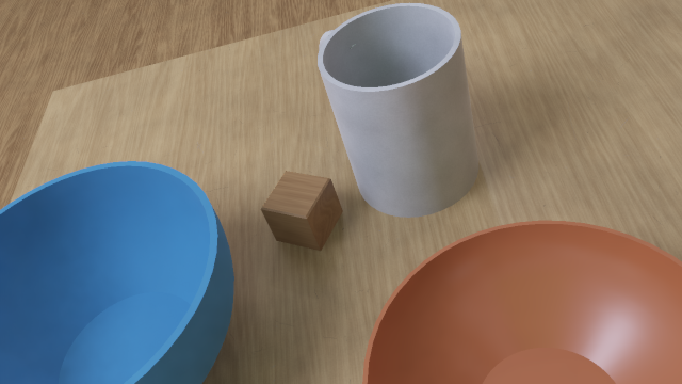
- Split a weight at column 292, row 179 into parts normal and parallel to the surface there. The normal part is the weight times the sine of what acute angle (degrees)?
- 90 degrees
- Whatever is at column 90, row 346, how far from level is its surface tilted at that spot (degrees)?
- 0 degrees
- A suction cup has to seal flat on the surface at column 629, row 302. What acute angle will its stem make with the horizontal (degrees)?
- 48 degrees
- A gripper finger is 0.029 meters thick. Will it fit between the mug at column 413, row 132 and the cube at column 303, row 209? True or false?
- false
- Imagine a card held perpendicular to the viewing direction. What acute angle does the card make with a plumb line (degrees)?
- 45 degrees
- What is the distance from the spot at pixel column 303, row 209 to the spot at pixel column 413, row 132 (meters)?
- 0.076 meters
